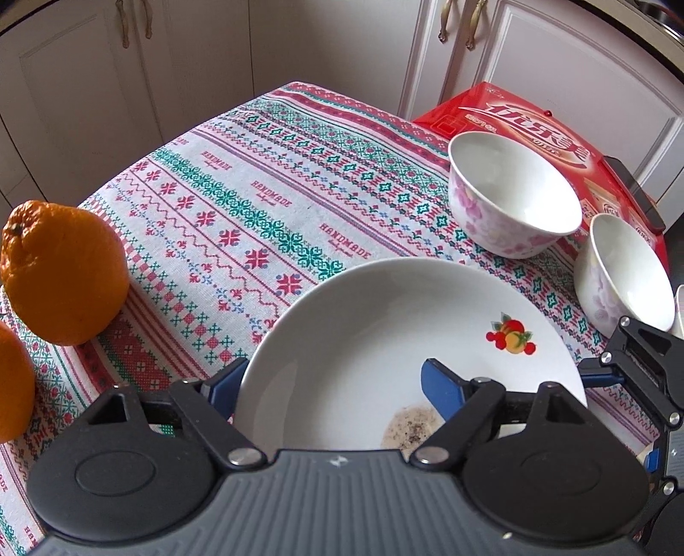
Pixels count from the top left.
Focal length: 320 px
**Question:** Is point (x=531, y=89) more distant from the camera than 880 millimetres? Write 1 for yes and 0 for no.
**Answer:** 0

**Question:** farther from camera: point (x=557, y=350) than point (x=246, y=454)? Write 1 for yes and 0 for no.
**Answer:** 1

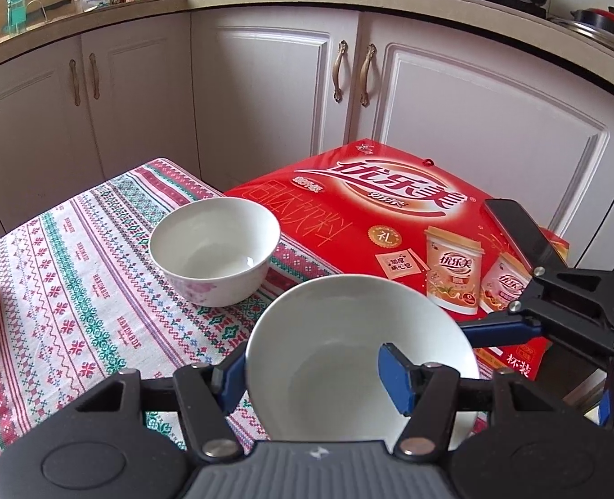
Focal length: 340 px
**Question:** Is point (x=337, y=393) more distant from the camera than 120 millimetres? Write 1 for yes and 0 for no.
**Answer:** 1

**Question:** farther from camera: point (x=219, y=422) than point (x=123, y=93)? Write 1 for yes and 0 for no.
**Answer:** 0

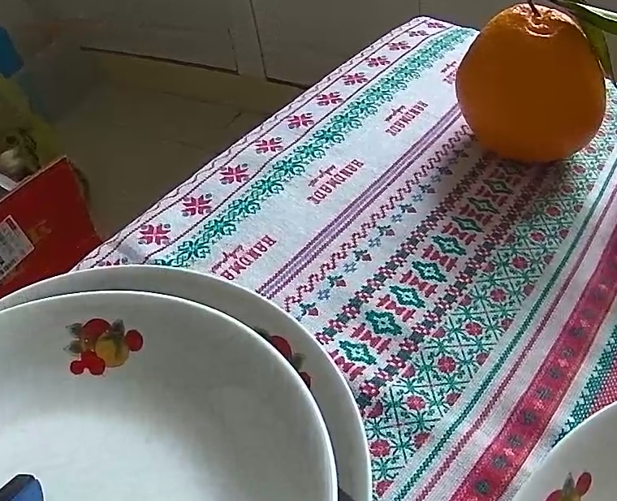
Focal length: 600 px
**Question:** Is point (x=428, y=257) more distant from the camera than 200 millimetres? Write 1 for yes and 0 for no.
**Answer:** 1

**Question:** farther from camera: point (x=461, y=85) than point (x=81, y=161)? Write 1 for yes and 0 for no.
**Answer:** 0

